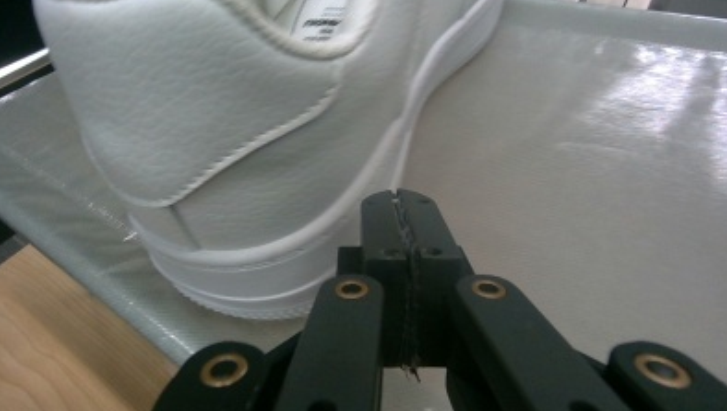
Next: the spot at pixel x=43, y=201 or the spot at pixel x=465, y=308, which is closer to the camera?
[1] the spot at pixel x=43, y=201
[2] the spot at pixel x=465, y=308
2
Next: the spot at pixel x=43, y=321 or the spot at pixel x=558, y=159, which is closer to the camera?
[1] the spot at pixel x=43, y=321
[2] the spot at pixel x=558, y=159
2
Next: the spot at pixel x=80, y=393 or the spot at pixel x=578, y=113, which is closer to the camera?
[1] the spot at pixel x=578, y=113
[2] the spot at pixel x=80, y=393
1
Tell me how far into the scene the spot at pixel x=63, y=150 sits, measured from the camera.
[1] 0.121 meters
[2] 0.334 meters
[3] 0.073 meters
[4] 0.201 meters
4
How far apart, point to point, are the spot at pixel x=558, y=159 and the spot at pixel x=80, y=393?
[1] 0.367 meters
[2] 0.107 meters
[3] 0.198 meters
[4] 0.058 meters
1
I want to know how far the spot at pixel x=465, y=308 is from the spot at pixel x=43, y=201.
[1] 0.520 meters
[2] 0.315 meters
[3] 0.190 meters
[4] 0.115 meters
3
